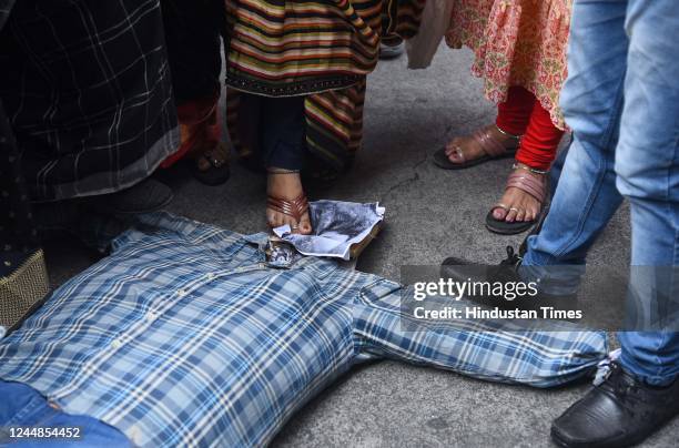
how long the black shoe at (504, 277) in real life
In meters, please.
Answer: 0.27
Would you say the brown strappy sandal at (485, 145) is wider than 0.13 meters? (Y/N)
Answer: N
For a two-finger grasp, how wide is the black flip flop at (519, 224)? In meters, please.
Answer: 0.10
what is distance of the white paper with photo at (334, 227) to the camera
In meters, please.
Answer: 2.49
